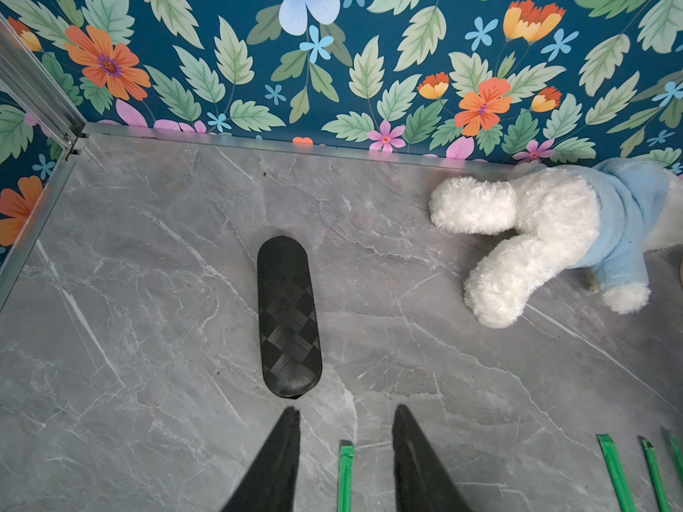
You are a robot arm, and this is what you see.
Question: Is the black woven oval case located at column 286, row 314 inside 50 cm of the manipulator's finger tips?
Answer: Yes.

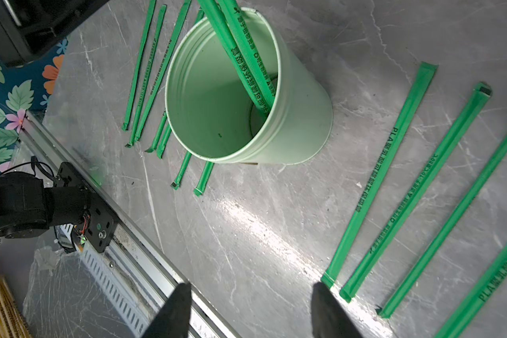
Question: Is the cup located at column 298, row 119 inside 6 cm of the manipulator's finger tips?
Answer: No.

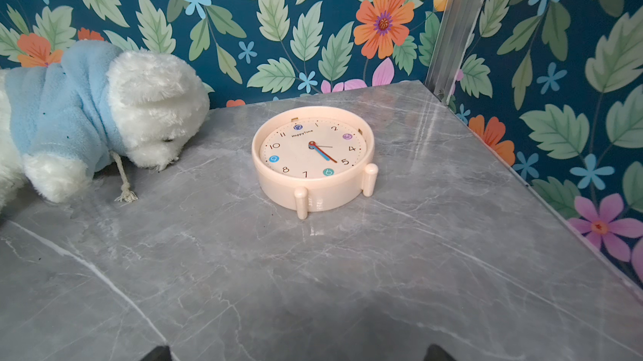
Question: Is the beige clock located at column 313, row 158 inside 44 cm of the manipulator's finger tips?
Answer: Yes.

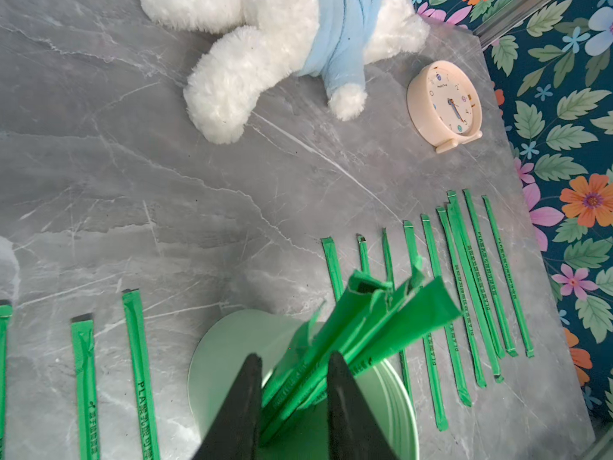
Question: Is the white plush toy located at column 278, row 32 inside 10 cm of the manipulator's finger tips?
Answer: No.

